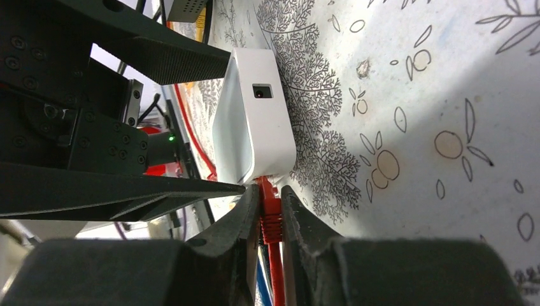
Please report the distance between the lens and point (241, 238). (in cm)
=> 7.7
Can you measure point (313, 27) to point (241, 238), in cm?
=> 9.8
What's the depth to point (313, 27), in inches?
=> 4.9
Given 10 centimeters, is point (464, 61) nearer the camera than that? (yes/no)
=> yes
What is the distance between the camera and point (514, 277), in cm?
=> 7.2
